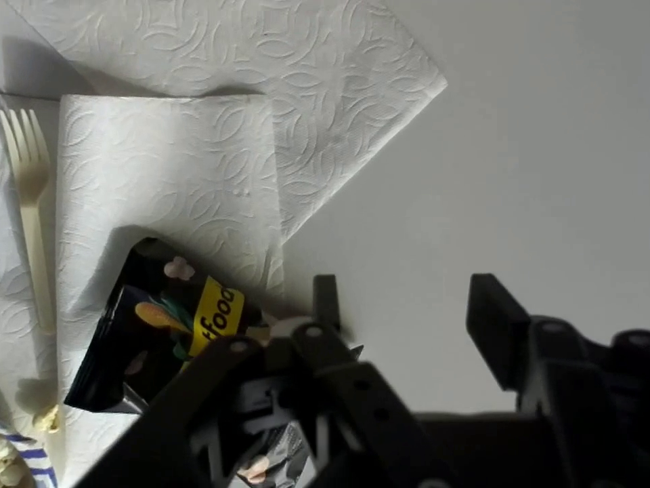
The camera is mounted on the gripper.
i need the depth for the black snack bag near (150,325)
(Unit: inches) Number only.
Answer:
12.7
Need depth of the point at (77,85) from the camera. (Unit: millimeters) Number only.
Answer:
333
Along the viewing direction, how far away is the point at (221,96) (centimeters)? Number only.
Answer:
34.3
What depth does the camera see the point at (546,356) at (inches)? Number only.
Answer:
4.3
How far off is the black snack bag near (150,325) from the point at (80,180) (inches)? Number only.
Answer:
4.0
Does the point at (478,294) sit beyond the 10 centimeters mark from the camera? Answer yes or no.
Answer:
Yes.
